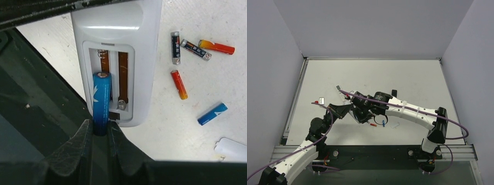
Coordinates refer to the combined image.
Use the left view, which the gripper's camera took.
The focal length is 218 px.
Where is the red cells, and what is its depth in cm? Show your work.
Location: (178, 84)
Edge pixels: (173, 70), (185, 98)
Size in pixels = sqrt((185 - 173)**2 + (98 - 70)**2) = 30 px
Real size ~ 4.4 cm
Distance = focal length * real size / size in pixels = 218 * 4.4 / 30 = 32.0 cm
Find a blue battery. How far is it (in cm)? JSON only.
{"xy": [101, 94], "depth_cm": 12.8}
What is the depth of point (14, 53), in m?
0.334
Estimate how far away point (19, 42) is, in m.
0.326
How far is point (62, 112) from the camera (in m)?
0.358
